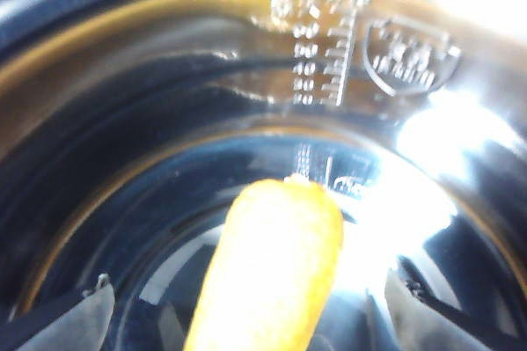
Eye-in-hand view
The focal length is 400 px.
I need to know whether the corn is less than 0.012 m from the hand's fingertips. Answer: no
